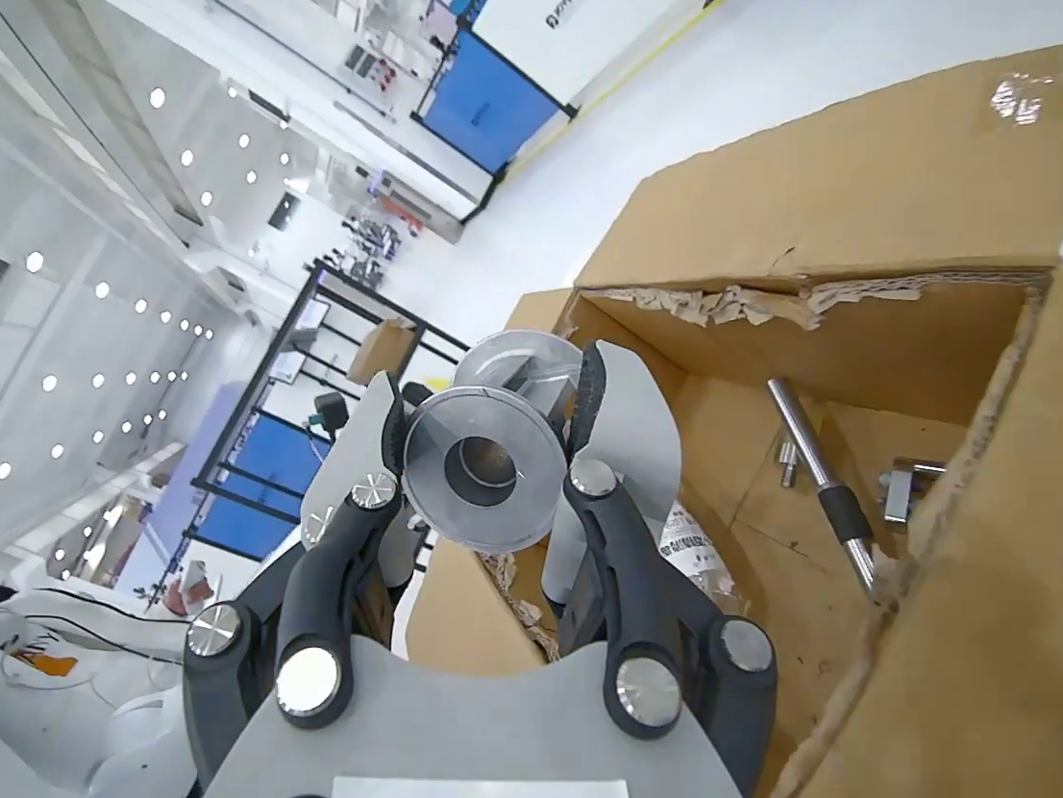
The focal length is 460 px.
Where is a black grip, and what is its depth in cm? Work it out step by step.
Pixel: (842, 510)
Edges: (830, 484), (857, 539)
Size in pixels = √((857 - 830)² + (539 - 484)²) = 61 px
Real size ≈ 3.4 cm
Distance = focal length · real size / size in pixels = 460 · 3.4 / 61 = 25.6 cm
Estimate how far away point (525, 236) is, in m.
3.509
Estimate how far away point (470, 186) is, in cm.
493.2
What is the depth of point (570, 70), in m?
3.440
